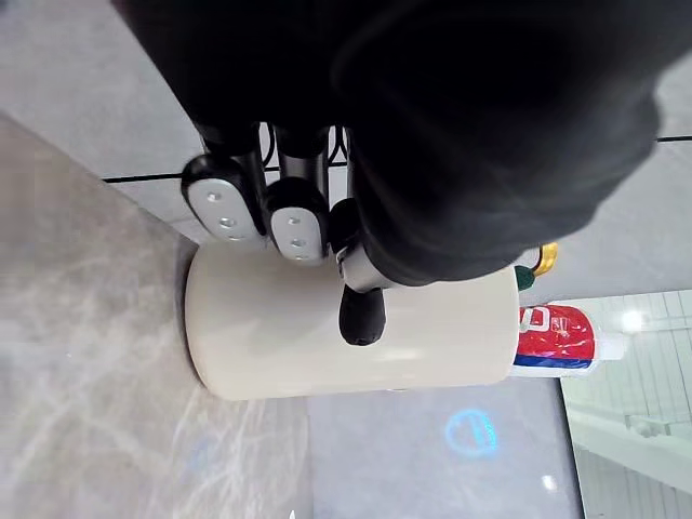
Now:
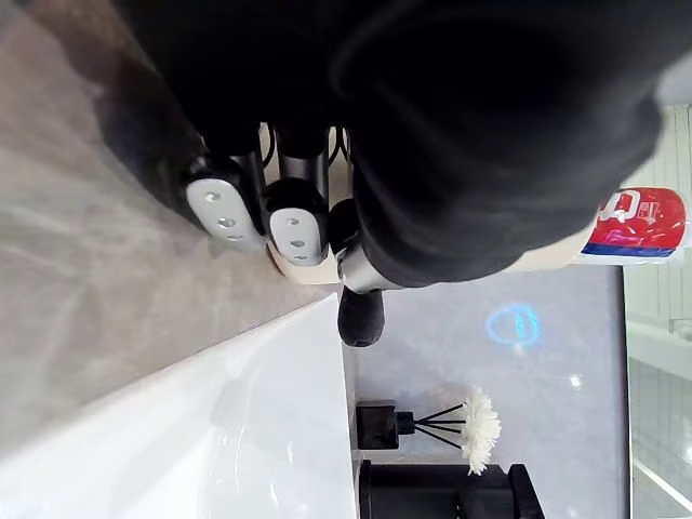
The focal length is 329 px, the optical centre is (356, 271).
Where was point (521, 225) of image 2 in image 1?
on the gripper
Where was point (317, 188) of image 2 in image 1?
on the gripper
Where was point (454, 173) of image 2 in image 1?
on the gripper
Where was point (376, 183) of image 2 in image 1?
on the gripper
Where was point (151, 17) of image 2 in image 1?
on the gripper
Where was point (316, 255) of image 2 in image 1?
on the gripper
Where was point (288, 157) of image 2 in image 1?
on the gripper
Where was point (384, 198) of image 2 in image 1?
on the gripper
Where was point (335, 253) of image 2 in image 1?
on the gripper
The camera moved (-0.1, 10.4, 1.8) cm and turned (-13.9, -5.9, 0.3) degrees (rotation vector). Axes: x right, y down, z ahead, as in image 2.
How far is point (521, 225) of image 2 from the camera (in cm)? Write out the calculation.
Same point in image 1: it moves with the camera, so can't triangulate
Estimated depth ≈ 6.6 cm
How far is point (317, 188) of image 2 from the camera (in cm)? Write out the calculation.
Same point in image 1: it moves with the camera, so can't triangulate
Estimated depth ≈ 10.5 cm
